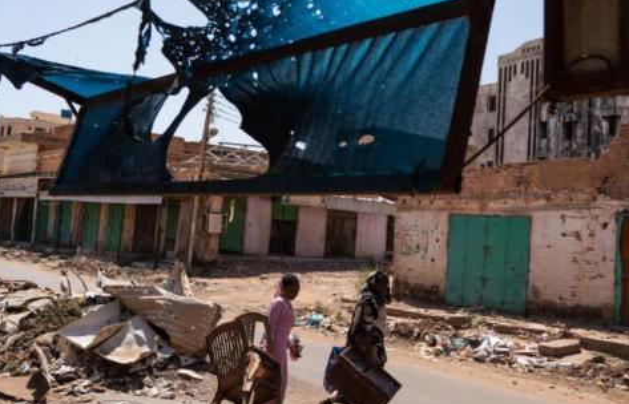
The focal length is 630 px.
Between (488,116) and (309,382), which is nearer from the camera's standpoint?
(309,382)

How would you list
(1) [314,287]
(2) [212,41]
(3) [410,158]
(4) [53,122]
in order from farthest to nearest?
1. (4) [53,122]
2. (1) [314,287]
3. (2) [212,41]
4. (3) [410,158]

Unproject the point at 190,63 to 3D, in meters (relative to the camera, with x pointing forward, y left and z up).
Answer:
(4.42, 0.86, 0.97)

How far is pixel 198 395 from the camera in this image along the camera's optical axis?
24.3 feet

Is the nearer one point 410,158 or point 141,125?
point 410,158

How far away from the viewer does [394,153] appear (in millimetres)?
2986

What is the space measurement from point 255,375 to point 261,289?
609 inches

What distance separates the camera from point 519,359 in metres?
10.9

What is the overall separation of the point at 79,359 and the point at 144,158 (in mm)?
4049

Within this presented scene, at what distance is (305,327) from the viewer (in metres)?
13.7

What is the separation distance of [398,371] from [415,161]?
7461 mm

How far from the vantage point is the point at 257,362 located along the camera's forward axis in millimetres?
6060

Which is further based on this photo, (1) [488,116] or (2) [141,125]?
(1) [488,116]

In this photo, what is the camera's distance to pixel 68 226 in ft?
118

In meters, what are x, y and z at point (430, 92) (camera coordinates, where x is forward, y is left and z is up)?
(2.90, -0.54, 0.51)

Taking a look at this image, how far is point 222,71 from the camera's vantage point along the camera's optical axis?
13.9 feet

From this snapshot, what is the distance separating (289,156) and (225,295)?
15.8m

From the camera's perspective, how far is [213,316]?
8559 millimetres

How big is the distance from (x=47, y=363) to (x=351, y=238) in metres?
27.8

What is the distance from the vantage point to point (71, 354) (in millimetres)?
7932

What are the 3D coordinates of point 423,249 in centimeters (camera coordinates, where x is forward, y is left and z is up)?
(1804, -313, -134)

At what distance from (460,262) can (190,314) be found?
1019 cm

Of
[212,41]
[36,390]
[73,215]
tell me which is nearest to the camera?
[212,41]
